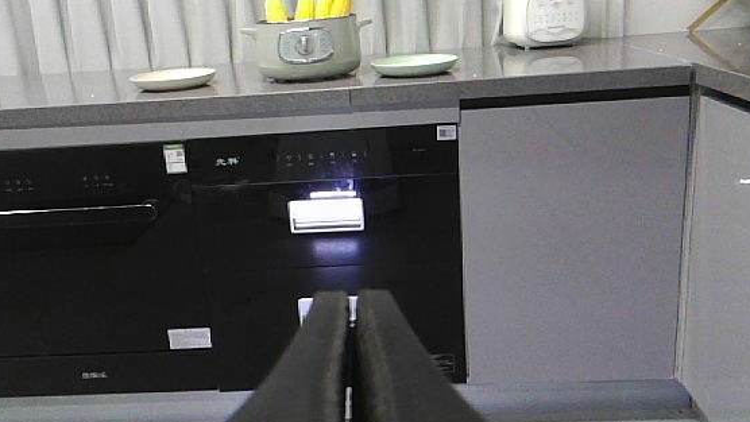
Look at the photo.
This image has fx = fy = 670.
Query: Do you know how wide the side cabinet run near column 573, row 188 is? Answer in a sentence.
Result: The span of the side cabinet run near column 573, row 188 from edge to edge is 0.5 meters.
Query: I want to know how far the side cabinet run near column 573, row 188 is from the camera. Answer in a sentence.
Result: Measured from the camera, the side cabinet run near column 573, row 188 is 1.4 meters away.
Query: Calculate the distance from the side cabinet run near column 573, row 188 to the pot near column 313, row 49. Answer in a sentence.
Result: Going straight from the side cabinet run near column 573, row 188 to the pot near column 313, row 49 covers 0.6 meters.
